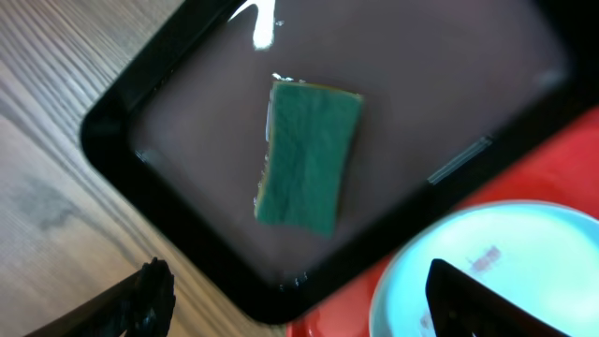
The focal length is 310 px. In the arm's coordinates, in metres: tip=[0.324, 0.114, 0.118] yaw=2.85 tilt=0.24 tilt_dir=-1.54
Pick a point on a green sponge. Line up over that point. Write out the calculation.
Green sponge: pixel (314, 110)
Going straight down, the gripper lands at: (311, 186)
Error right in the image ≈ 0.001 m
Error up in the image ≈ 0.047 m
Image right, in the arm's axes = (cos(yaw), sin(yaw)) = (cos(2.85), sin(2.85)) = (-0.958, 0.287)
Image up, in the arm's axes = (-sin(yaw), cos(yaw)) = (-0.287, -0.958)
Move = error right × image right + error up × image up = 0.001 × (-0.958, 0.287) + 0.047 × (-0.287, -0.958) = (-0.014, -0.045) m
Goal = tip + move = (0.324, 0.114) + (-0.014, -0.045) = (0.310, 0.069) m
Distance to move = √((-0.014)² + (-0.045)²) = 0.047 m
Lined up before the move (within 0.02 m)? 0.047 ≥ 0.02, so no
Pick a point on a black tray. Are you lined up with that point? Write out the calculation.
Black tray: pixel (273, 303)
Going straight down, the gripper lands at: (311, 186)
Error right in the image ≈ -0.026 m
Error up in the image ≈ -0.094 m
Image right, in the arm's axes = (cos(yaw), sin(yaw)) = (cos(2.85), sin(2.85)) = (-0.958, 0.287)
Image up, in the arm's axes = (-sin(yaw), cos(yaw)) = (-0.287, -0.958)
Move = error right × image right + error up × image up = -0.026 × (-0.958, 0.287) + (-0.094) × (-0.287, -0.958) = (0.052, 0.083) m
Goal = tip + move = (0.324, 0.114) + (0.052, 0.083) = (0.376, 0.197) m
Distance to move = √(0.052² + 0.083²) = 0.098 m
Lined up (within 0.02 m)? 0.098 ≥ 0.02, so no
